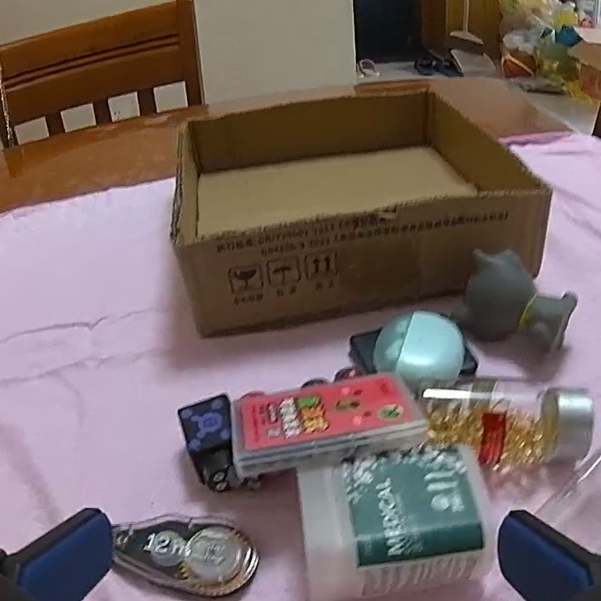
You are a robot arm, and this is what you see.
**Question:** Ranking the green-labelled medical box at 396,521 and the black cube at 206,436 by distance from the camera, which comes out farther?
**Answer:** Between the green-labelled medical box at 396,521 and the black cube at 206,436, the object deeper in the scene is the black cube.

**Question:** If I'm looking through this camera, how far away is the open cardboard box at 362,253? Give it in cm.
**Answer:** In this image, the depth of the open cardboard box at 362,253 is roughly 36.9cm.

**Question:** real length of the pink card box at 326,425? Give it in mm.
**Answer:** The physical length of the pink card box at 326,425 comes to roughly 88mm.

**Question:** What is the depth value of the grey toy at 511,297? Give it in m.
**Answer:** From the lens, the grey toy at 511,297 is about 0.349m away.

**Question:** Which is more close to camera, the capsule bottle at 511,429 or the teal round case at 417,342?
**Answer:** Depth-wise, of the capsule bottle at 511,429 and the teal round case at 417,342, the nearer is the capsule bottle.

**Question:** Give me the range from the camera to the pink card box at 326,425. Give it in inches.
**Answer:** From the viewpoint of this photo, the pink card box at 326,425 is 10.6in away.

